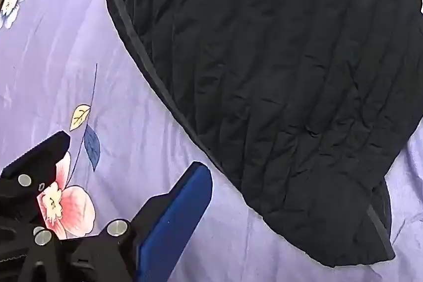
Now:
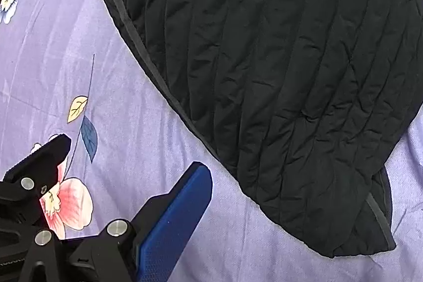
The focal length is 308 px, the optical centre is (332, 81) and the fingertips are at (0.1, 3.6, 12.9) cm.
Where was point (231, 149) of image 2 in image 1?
[236, 163]
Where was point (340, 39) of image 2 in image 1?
[345, 59]
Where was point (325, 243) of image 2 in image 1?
[326, 253]
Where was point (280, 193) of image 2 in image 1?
[283, 205]
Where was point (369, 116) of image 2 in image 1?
[371, 131]
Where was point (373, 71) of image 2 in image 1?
[375, 89]
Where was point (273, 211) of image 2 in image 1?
[276, 222]
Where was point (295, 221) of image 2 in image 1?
[298, 231]
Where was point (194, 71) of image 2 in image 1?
[201, 87]
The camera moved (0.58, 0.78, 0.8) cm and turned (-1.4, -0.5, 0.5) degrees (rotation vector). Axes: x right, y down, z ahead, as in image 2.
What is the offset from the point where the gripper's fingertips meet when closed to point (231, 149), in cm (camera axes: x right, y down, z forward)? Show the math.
Same point in image 1: (236, 163)
Lens distortion: small
With the camera's turn undone = (236, 163) rotated by (1.4, 0.5, -0.5) degrees = (240, 156)
Parallax in x = 240 − 231 = 9 px, too small to triangulate
Depth ≈ 25.3 cm
Right of the camera ≈ -8.8 cm
Down from the camera ≈ 5.9 cm
Offset = (right, down, depth) − fingertips = (-8.8, 5.9, 25.3) − (0.1, 3.6, 12.9) = (-8.9, 2.3, 12.4) cm
If I closed now, would that point be between the fingertips? no
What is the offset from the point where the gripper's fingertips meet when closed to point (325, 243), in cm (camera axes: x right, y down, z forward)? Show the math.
Same point in image 1: (326, 253)
Lens distortion: too large to triangulate
Depth ≈ 27.7 cm
Right of the camera ≈ -0.7 cm
Down from the camera ≈ 16.2 cm
Offset = (right, down, depth) − fingertips = (-0.7, 16.2, 27.7) − (0.1, 3.6, 12.9) = (-0.8, 12.6, 14.8) cm
If I closed now, would that point be between the fingertips? no
